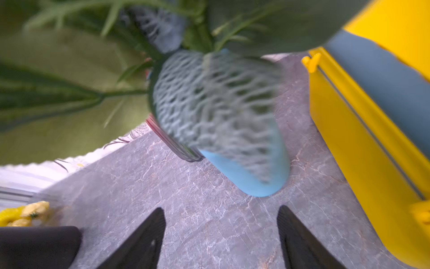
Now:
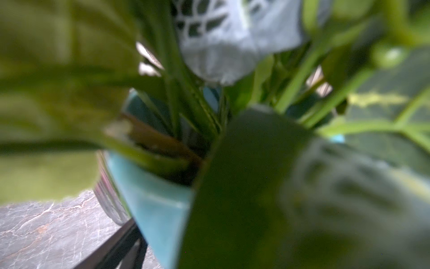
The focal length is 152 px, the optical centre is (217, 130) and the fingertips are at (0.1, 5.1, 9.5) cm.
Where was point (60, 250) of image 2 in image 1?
[165, 181]
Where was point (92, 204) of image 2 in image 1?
[171, 156]
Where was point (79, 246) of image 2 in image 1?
[173, 178]
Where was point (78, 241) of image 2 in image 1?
[172, 176]
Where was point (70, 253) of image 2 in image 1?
[170, 182]
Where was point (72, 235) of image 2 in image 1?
[168, 174]
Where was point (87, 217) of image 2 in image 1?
[171, 164]
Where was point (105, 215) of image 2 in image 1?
[180, 160]
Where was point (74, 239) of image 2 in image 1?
[169, 175]
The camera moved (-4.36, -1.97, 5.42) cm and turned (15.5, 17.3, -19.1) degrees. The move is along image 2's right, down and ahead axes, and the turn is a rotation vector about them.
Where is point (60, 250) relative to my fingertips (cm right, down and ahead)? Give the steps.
In image 1: (165, 181)
Lens distortion: small, but non-square pixels can throw off triangulation
Depth ≈ 20.6 cm
Right of the camera ≈ -21.4 cm
Down from the camera ≈ 15.1 cm
From the fingertips = (right, down, depth) − fingertips = (-21.4, 15.1, 20.6) − (0.1, 5.1, 9.5) = (-21.5, 10.0, 11.1) cm
Would the fingertips close on that exact spot? no
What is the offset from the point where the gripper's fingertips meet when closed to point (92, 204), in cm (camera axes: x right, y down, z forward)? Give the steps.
In image 1: (171, 156)
Lens distortion: small, but non-square pixels can throw off triangulation
Depth ≈ 25.2 cm
Right of the camera ≈ -20.9 cm
Down from the camera ≈ 11.4 cm
From the fingertips = (right, down, depth) − fingertips = (-20.9, 11.4, 25.2) − (0.1, 5.1, 9.5) = (-21.0, 6.3, 15.7) cm
Would the fingertips close on that exact spot? no
